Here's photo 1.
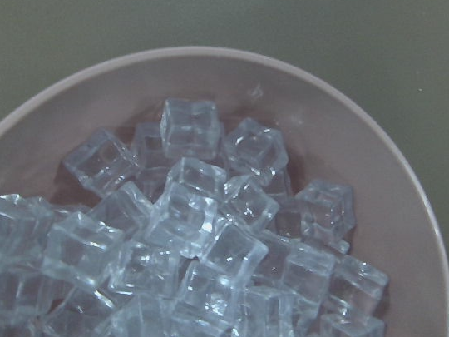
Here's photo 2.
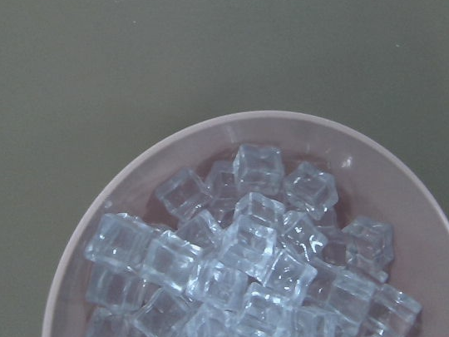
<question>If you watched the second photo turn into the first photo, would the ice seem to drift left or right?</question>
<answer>left</answer>
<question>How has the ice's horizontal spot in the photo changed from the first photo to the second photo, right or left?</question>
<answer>right</answer>
